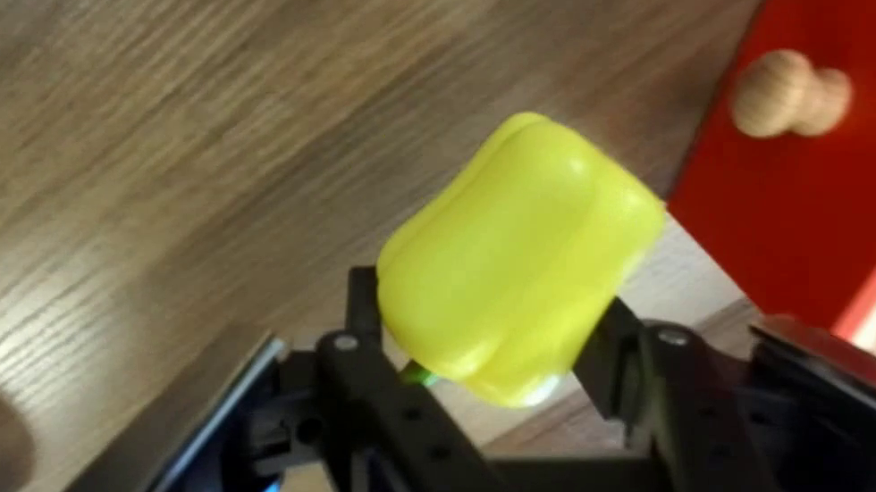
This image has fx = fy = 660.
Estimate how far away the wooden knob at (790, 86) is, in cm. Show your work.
Actual span ≈ 2.2 cm
Opposite edges: (789, 49), (792, 133)
Span in pixels = √((792 − 789)² + (133 − 49)²) = 84 px
Depth = focal length × actual span ÷ span in pixels = 660 × 2.2 ÷ 84 = 17.3 cm
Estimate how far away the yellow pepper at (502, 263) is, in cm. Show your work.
Actual span ≈ 4.8 cm
Opposite edges: (425, 205), (592, 331)
Span in pixels = √((592 − 425)² + (331 − 205)²) = 209 px
Depth = focal length × actual span ÷ span in pixels = 660 × 4.8 ÷ 209 = 15.2 cm
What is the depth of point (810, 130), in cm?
17.8
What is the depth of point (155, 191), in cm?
22.5
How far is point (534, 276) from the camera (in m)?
0.144
